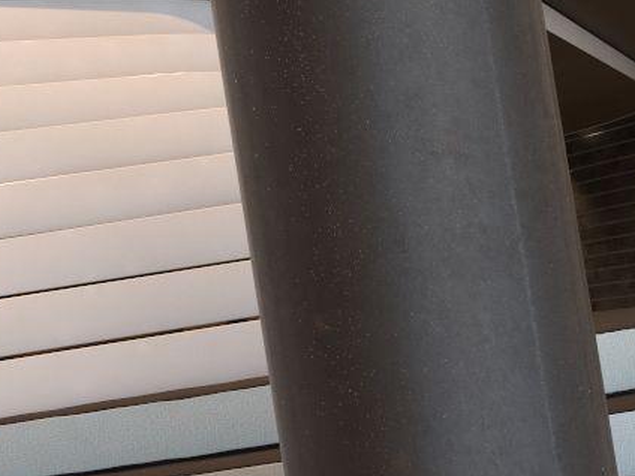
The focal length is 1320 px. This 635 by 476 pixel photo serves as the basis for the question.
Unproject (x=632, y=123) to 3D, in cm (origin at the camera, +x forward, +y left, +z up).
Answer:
(1509, -366, 133)

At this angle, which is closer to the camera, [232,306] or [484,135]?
[484,135]

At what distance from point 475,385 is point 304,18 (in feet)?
1.36

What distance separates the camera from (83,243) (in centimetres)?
408

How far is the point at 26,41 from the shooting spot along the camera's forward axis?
472cm

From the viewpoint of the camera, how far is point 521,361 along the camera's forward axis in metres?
1.34

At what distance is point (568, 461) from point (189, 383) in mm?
2586

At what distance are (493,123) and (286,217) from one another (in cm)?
24

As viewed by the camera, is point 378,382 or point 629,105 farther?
point 629,105

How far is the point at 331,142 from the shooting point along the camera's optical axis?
4.44ft

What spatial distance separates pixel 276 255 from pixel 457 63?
279 millimetres

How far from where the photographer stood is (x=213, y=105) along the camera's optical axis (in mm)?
4806

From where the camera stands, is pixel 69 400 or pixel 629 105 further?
pixel 629 105

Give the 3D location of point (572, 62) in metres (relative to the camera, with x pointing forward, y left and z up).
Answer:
(9.68, -1.89, 1.31)

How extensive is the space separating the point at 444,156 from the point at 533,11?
0.73ft

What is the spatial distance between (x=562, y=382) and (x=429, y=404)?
0.49 ft

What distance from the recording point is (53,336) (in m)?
4.01

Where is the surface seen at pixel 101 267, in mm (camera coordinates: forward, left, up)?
(4080, 651, -89)

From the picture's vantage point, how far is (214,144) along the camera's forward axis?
4.49m

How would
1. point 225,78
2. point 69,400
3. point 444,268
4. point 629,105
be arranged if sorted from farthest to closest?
point 629,105
point 69,400
point 225,78
point 444,268

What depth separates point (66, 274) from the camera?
408 centimetres

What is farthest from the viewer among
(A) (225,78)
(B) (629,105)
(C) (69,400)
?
(B) (629,105)

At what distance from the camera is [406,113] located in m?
1.34
